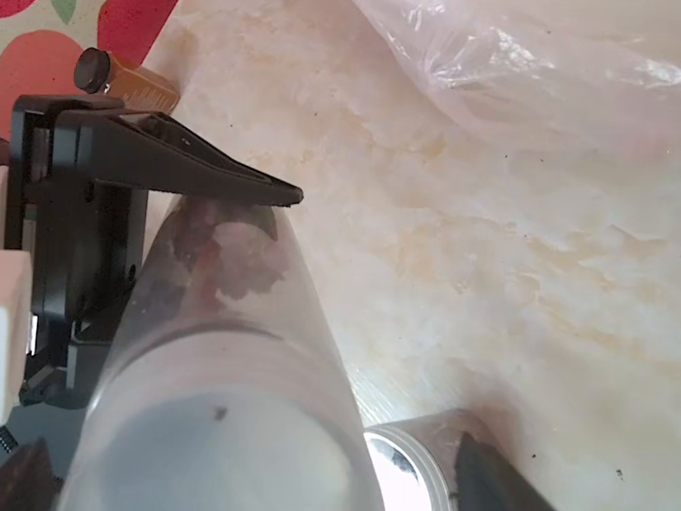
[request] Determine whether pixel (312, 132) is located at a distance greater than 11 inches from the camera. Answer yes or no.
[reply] Yes.
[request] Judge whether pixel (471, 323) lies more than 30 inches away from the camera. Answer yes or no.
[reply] No.
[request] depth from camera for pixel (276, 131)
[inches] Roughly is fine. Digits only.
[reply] 20
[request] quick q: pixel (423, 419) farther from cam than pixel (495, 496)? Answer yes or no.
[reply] Yes.
